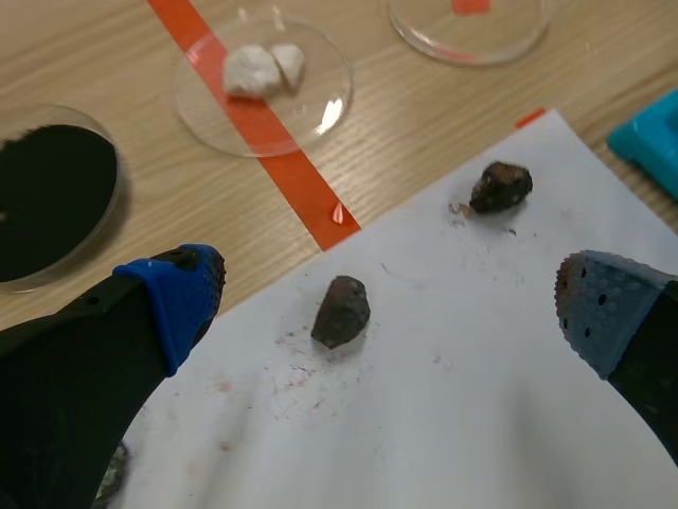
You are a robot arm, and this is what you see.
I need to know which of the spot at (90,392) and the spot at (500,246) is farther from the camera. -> The spot at (500,246)
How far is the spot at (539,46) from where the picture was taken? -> Roughly 22.4 cm
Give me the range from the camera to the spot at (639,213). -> Roughly 18.7 cm
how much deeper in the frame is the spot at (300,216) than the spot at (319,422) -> Roughly 3.1 cm
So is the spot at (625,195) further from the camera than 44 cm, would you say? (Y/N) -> N
